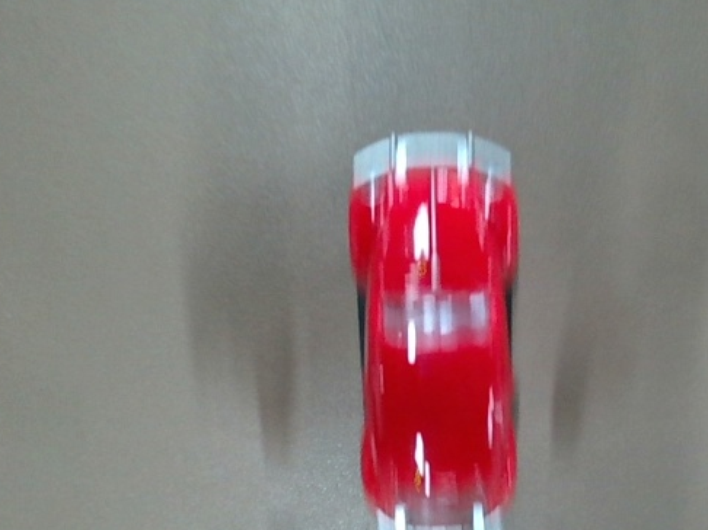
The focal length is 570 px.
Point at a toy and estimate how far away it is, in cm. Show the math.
Position in the image: (431, 198)
Opposite edges: (360, 345), (510, 345)
Apparent size = 510 − 360 = 150 px
Physical size ≈ 3.4 cm
Distance from the camera = focal length × physical size ÷ apparent size = 570 × 3.4 ÷ 150 = 12.9 cm
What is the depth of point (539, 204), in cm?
16.5
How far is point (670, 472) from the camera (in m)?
0.182
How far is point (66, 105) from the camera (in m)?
0.158
